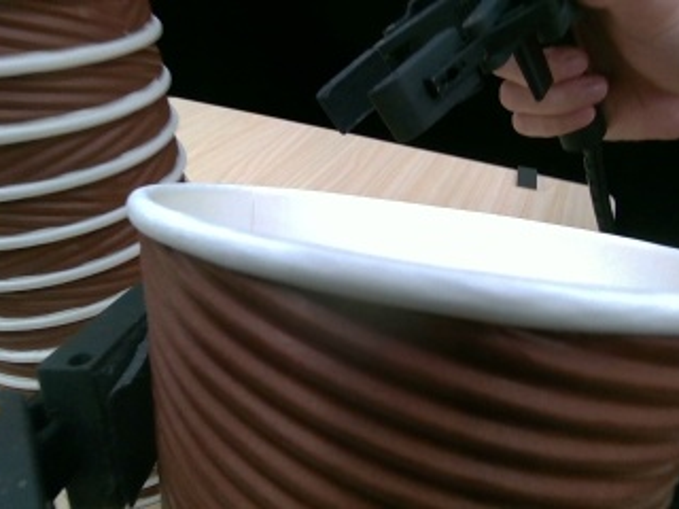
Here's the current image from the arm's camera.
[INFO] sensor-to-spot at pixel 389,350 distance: 4 cm.
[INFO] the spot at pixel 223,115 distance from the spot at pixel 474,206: 36 cm.
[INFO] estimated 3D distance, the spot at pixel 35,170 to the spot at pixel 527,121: 23 cm.
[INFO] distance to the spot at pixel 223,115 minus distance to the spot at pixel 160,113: 47 cm.
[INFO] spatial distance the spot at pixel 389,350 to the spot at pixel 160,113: 13 cm.
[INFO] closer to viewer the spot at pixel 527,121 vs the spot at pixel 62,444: The spot at pixel 62,444.
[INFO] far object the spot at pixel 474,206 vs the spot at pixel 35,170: The spot at pixel 474,206.
